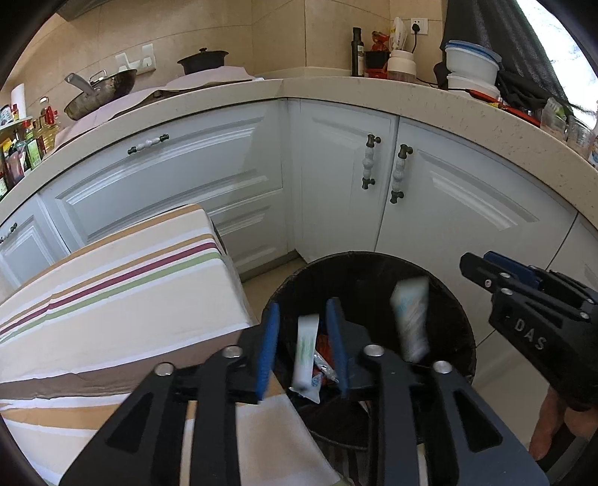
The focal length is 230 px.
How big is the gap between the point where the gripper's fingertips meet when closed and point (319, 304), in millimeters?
234

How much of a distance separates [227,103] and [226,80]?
0.091m

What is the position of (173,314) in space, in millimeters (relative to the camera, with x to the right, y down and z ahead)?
(-119, 59, 182)

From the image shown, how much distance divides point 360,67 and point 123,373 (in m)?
0.997

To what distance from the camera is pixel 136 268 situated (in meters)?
0.226

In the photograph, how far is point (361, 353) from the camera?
0.077 meters

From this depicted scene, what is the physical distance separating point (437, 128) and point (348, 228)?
1.208 ft

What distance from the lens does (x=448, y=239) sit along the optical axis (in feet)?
1.154

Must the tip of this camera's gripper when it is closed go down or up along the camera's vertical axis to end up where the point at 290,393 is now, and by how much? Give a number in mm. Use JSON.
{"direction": "down", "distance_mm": 139}

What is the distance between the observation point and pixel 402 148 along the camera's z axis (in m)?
0.336

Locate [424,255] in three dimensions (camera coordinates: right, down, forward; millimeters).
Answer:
(245, 9, 415)

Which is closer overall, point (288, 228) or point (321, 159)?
point (321, 159)

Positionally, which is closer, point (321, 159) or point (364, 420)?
point (364, 420)

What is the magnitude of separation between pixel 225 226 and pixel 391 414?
0.773 metres

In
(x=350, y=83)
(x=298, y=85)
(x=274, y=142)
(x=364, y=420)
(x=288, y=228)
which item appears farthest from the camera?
(x=288, y=228)

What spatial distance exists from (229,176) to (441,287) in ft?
2.063

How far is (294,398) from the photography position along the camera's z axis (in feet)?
0.768

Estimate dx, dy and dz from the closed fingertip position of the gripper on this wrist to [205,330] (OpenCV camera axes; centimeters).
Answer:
(-8.1, 3.1, 4.1)

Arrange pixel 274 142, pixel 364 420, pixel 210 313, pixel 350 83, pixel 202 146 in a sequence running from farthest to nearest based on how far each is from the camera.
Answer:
pixel 274 142, pixel 202 146, pixel 350 83, pixel 364 420, pixel 210 313

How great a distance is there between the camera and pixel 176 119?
458 millimetres

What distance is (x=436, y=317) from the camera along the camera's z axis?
0.292 m

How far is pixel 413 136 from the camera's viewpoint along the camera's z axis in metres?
0.331

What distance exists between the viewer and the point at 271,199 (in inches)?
31.11

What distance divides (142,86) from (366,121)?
1021 mm

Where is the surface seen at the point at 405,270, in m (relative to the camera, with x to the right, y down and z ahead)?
(0.157, 0.030, 0.323)

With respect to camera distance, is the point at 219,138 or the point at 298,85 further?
the point at 219,138

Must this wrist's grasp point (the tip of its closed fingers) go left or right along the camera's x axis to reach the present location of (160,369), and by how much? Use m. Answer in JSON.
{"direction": "left", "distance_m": 0.051}
